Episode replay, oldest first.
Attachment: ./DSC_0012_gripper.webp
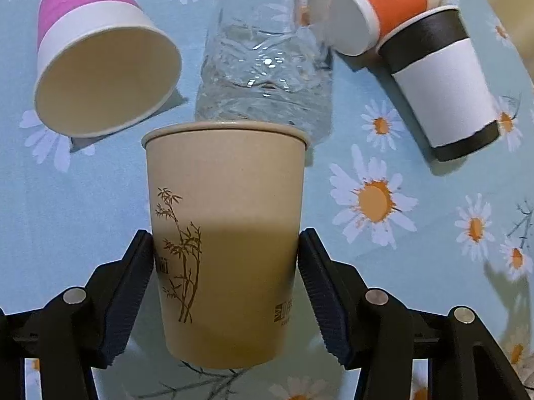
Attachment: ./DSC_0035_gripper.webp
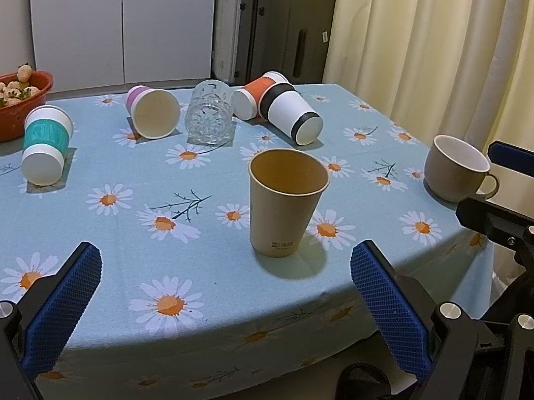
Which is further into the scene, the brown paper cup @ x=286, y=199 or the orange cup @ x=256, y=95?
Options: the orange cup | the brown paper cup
the orange cup
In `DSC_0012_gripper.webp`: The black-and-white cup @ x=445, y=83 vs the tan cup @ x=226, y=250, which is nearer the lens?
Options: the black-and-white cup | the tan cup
the tan cup
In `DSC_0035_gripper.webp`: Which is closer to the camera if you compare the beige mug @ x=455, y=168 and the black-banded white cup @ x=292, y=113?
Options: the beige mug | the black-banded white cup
the beige mug
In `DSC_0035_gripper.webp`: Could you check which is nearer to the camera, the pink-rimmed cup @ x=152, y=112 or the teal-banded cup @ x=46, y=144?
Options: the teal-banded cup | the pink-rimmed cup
the teal-banded cup
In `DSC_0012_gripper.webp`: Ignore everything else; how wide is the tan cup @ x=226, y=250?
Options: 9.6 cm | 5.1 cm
5.1 cm
